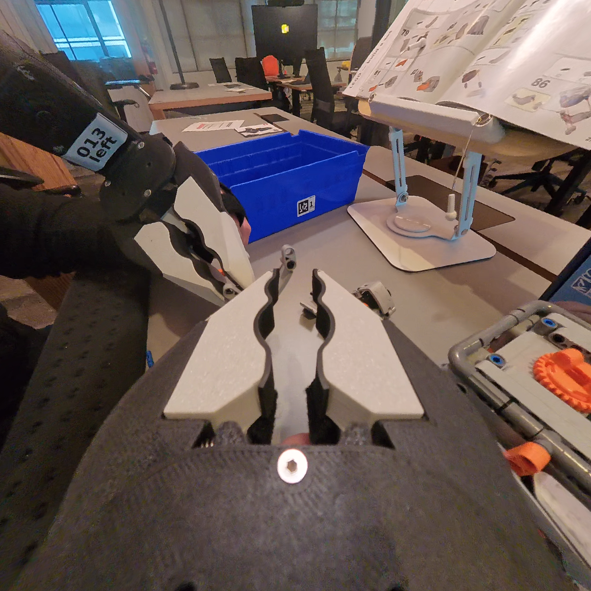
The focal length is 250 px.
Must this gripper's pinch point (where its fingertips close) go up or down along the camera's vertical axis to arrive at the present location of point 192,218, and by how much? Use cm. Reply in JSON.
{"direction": "up", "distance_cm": 4.0}

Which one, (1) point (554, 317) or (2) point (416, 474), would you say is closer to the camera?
(2) point (416, 474)

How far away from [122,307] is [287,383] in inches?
8.82

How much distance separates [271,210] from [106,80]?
5.79 m

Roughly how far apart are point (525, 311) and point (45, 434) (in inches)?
14.14

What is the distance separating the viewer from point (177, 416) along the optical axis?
0.204ft

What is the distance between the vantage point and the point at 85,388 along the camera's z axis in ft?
0.75

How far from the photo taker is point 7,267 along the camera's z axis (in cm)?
29.4

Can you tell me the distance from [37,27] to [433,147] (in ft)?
19.10

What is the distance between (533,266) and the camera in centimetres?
34.9

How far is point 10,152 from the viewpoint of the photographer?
468 mm

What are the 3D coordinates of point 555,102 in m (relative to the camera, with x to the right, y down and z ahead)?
(0.215, -0.160, 0.205)

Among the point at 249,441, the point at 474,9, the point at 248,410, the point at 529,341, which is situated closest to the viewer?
the point at 248,410

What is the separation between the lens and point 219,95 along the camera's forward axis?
1.62m

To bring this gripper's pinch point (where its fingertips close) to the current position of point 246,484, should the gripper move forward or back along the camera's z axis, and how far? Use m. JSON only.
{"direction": "back", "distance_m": 0.106}

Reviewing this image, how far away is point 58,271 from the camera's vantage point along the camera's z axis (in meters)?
0.33

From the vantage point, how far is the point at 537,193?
210.0 centimetres

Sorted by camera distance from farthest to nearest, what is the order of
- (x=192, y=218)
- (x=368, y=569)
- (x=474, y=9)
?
(x=474, y=9) > (x=192, y=218) > (x=368, y=569)

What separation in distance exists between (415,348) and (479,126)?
27.3 centimetres

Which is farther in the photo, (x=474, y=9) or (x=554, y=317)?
(x=474, y=9)

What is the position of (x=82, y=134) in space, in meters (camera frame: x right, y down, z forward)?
(-0.140, -0.105, 0.162)

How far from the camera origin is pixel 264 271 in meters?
0.37

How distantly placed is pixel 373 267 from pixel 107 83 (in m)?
5.83

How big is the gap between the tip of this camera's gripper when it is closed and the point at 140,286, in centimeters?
28.1

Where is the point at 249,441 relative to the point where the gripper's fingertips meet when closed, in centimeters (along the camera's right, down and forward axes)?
(-3.9, 13.7, 5.6)

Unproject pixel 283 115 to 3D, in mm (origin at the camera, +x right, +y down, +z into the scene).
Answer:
(-70, -1002, 1383)

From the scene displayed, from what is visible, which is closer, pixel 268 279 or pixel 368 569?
pixel 368 569
